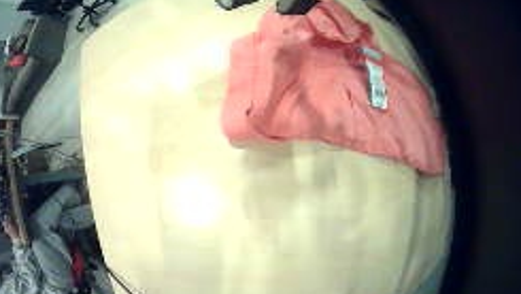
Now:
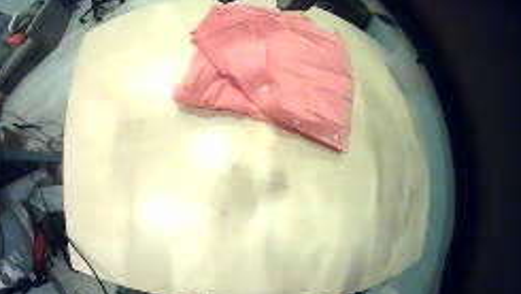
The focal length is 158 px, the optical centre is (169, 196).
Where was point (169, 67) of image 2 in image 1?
[195, 70]
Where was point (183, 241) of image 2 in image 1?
[238, 285]
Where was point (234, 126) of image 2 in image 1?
[297, 148]
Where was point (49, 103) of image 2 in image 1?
[66, 116]
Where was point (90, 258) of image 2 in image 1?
[135, 290]
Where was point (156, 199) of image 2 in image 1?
[204, 242]
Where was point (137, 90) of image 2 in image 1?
[160, 107]
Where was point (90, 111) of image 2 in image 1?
[107, 139]
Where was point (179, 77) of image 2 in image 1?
[213, 83]
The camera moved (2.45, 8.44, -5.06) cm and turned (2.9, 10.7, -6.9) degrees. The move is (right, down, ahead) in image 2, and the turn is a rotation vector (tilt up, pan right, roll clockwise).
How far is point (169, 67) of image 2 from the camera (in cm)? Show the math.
Same point in image 1: (195, 70)
Lens distortion: too large to triangulate
Depth by eye ~ 26.8 cm
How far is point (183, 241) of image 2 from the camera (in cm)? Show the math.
Same point in image 1: (238, 285)
Lens distortion: too large to triangulate
Depth by eye ~ 28.7 cm
